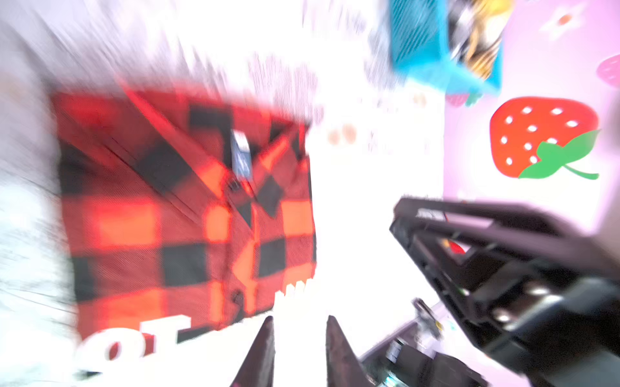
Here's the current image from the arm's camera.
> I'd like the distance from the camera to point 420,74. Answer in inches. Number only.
16.8
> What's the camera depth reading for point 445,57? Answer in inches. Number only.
13.9
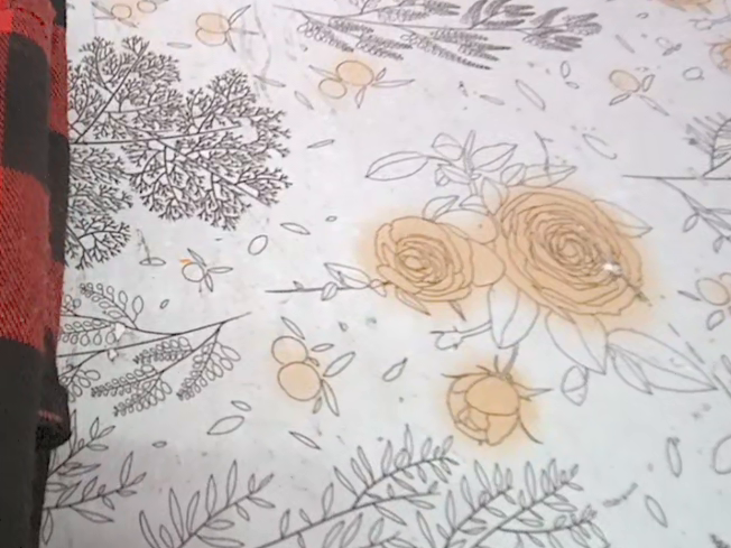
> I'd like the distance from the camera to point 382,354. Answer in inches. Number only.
7.6
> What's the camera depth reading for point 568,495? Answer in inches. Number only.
7.5
